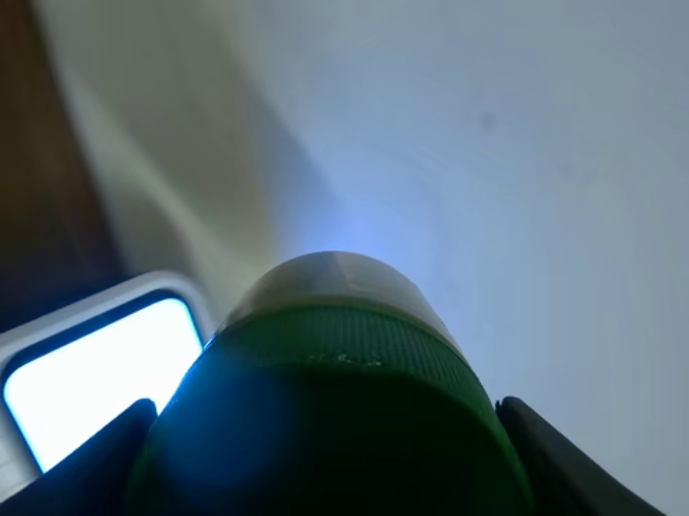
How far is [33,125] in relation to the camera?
25.1 centimetres

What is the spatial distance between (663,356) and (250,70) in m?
0.212

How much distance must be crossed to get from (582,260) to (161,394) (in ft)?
0.619

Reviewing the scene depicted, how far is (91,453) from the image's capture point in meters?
0.065

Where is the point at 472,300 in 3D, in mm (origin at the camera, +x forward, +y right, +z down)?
(207, 56, 18)

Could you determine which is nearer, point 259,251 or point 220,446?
point 220,446

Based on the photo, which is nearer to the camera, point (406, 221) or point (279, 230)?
point (406, 221)

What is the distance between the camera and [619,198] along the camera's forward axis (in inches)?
6.76

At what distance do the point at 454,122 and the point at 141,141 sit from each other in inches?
6.92

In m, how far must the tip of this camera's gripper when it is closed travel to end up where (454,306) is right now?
0.129

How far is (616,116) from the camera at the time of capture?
0.165 metres

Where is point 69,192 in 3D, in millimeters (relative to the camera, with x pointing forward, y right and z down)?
(266, -163, -39)

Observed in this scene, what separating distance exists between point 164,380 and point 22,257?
109 millimetres

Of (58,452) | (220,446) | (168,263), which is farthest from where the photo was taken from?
(168,263)

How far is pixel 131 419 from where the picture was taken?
73mm

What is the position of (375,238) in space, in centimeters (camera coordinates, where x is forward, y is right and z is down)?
(21.8, 1.4, -0.9)

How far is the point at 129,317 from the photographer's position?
7.85 inches

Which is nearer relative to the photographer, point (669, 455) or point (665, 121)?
point (665, 121)

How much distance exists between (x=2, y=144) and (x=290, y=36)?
0.539ft

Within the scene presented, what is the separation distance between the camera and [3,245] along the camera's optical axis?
9.08 inches

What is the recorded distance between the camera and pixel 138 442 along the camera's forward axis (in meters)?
0.069

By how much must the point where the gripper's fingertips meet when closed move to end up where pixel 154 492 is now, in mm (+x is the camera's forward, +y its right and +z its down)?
(-27, -23, 1)

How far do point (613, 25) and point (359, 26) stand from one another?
93mm

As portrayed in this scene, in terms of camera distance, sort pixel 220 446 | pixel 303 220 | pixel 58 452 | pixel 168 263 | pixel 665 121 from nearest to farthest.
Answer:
pixel 220 446 < pixel 665 121 < pixel 58 452 < pixel 303 220 < pixel 168 263

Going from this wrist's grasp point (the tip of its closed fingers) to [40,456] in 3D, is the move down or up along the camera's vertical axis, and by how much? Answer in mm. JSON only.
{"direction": "down", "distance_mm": 44}

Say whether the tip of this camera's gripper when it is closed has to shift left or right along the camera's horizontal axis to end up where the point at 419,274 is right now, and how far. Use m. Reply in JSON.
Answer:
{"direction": "right", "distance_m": 0.040}

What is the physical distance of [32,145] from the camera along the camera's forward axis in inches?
9.79
